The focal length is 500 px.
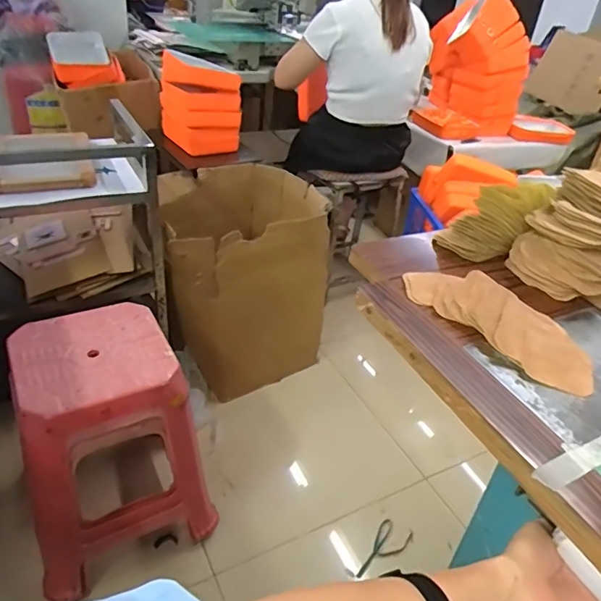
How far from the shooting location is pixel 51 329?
0.923 meters

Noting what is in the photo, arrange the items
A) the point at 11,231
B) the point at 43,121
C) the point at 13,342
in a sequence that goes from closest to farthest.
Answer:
the point at 13,342 → the point at 11,231 → the point at 43,121

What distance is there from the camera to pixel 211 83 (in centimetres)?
154.8

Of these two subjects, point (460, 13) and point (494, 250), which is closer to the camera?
point (494, 250)

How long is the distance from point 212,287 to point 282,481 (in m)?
0.515

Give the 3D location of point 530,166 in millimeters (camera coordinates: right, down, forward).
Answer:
(899, -525, 1966)

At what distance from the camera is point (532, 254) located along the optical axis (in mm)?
711

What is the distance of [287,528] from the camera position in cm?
118.4

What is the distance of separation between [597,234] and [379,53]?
101.7 centimetres

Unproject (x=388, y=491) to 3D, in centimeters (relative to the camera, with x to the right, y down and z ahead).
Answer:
(22.6, 48.9, 128.9)

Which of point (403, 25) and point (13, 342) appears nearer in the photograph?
point (13, 342)

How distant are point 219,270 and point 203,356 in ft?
0.973

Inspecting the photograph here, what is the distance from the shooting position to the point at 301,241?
1.304 meters

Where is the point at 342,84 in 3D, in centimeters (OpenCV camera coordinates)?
(12.7, -66.0, 153.4)

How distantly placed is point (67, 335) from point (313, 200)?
32.98 inches

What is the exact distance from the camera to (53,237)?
1.254m

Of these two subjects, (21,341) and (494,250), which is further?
(21,341)

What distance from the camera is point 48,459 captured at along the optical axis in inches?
32.48

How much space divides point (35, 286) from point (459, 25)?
1963 mm

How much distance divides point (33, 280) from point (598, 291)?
1.143 meters

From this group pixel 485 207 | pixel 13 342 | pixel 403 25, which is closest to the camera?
pixel 485 207

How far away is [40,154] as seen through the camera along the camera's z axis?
38.31 inches

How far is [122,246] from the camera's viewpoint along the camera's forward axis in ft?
4.619
